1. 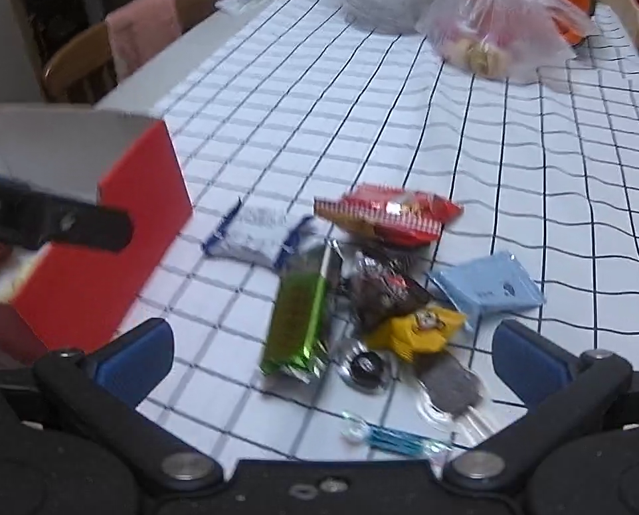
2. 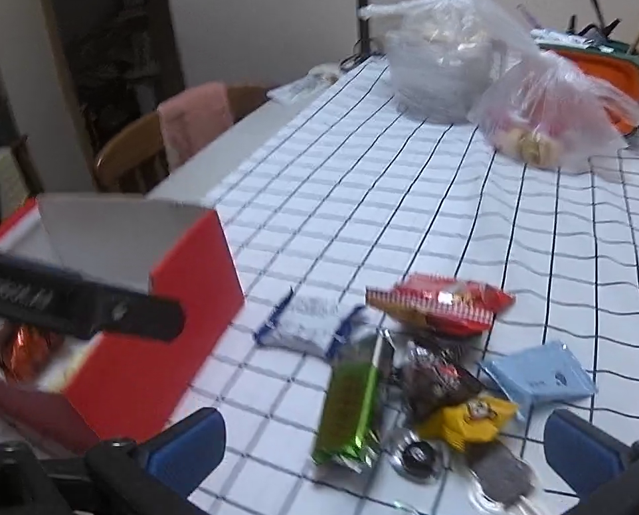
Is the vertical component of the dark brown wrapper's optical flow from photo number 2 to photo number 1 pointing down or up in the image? Up
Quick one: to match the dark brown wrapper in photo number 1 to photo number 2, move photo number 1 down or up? Down
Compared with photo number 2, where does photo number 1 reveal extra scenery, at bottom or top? Bottom
